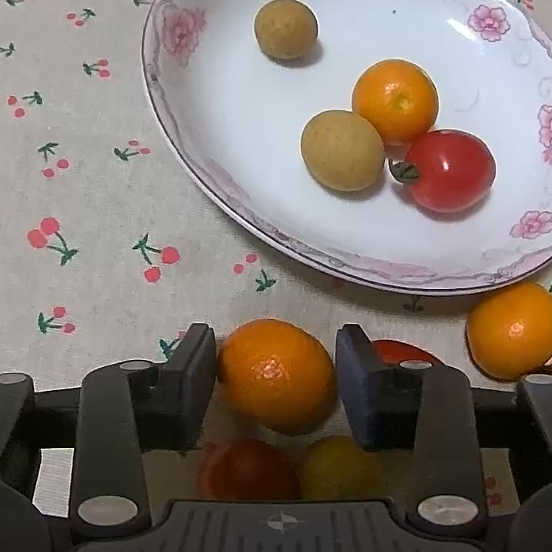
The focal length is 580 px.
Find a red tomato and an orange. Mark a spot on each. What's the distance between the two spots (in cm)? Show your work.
Red tomato: at (449, 171), depth ≈ 19.4 cm
Orange: at (277, 375), depth ≈ 14.0 cm
Offset across the image ≈ 8.1 cm
Depth offset = 19.4 - 14.0 = 5.4 cm
Total distance = sqrt(offset across the image^2 + depth offset^2) = sqrt(8.1^2 + 5.4^2) = 9.7 cm
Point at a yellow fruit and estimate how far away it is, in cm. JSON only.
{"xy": [339, 468], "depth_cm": 14.9}
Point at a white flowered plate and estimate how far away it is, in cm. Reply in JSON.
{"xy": [199, 73], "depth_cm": 21.6}
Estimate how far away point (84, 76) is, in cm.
22.2
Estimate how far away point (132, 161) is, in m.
0.207
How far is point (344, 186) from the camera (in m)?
0.201
